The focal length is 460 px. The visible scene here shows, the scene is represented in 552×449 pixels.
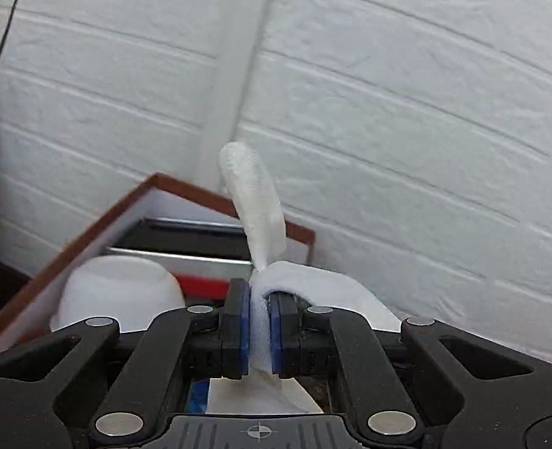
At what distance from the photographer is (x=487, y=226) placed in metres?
0.459

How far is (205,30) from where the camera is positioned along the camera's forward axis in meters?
0.429

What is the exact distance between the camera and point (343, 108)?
0.438 metres

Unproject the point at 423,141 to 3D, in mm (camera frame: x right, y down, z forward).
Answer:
(146, -79, 436)

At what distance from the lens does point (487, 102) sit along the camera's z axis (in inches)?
15.96

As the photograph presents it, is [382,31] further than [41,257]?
No

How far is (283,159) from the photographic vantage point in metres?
0.473

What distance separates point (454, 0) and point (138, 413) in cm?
42.7

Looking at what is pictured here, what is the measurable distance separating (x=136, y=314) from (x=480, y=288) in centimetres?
38.1

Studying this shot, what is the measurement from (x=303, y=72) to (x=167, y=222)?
7.98 inches

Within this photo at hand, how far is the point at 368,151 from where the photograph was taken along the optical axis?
452 millimetres

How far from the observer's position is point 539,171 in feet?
1.385

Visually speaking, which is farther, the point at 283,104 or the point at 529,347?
the point at 529,347

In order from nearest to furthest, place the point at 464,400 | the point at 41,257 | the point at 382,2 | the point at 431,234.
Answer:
1. the point at 464,400
2. the point at 382,2
3. the point at 431,234
4. the point at 41,257

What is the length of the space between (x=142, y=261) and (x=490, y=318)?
40.0cm

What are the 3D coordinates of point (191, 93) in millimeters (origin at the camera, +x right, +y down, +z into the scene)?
(-87, -135, 461)

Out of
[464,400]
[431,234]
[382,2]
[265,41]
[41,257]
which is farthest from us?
[41,257]

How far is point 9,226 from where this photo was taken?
600 mm

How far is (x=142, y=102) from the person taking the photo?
1.564ft

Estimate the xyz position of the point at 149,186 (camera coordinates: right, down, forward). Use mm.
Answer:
(-130, -38, 467)

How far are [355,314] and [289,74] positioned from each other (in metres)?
0.369

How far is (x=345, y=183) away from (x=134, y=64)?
0.257 m

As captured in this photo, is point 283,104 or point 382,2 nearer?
point 382,2
